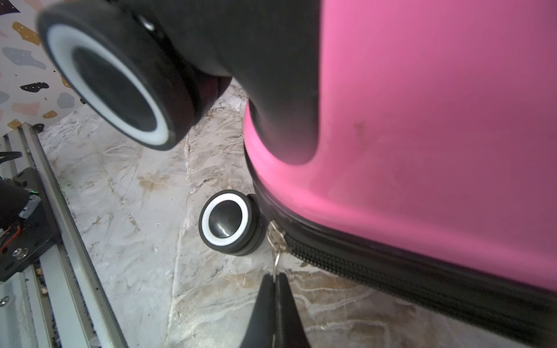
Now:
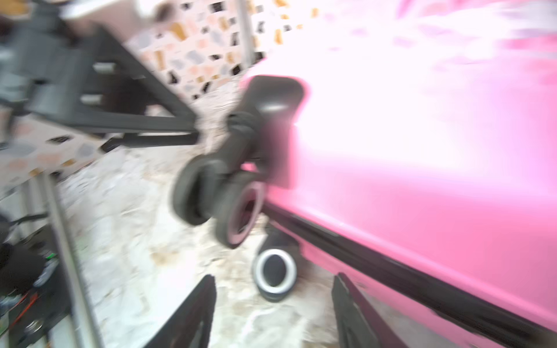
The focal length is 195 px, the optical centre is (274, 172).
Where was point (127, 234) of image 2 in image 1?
[113, 168]
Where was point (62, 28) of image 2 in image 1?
out of view
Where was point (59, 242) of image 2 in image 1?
[42, 182]
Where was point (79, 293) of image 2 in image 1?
[66, 224]
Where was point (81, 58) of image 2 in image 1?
out of view
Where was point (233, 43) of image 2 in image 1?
out of view
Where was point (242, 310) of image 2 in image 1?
hidden
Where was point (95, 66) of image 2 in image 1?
out of view
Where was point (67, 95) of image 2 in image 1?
out of view
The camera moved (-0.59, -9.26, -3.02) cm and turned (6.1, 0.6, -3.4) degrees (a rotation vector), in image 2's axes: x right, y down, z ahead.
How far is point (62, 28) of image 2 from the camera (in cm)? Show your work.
Same point in image 1: out of view, so can't triangulate
Estimated depth ~ 11.6 cm
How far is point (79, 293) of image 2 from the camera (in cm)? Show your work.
Same point in image 1: (66, 224)
Lens distortion: small, but non-square pixels can throw off triangulation
Estimated depth ~ 29.7 cm
